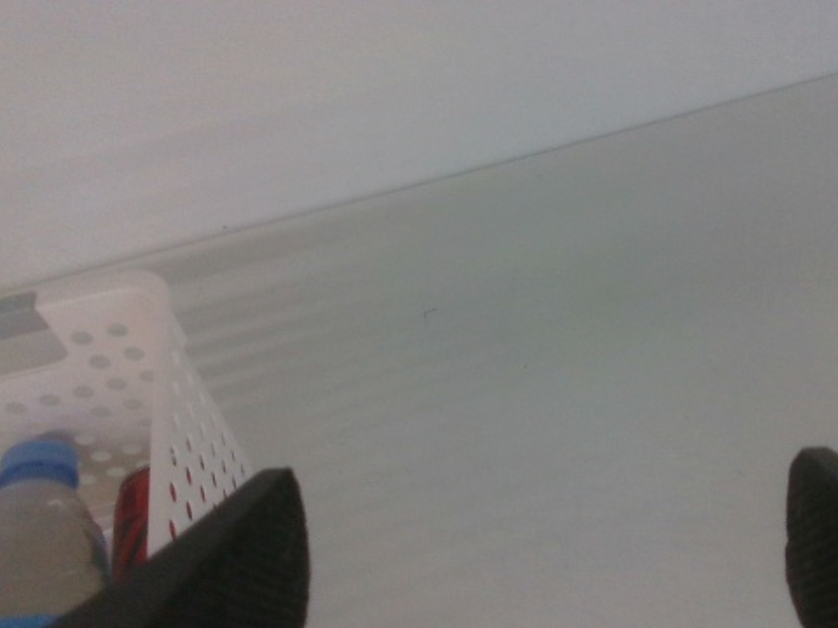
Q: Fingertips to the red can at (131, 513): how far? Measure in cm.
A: 30.1 centimeters
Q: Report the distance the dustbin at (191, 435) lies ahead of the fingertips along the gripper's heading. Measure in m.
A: 0.183 meters
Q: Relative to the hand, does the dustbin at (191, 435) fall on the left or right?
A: left
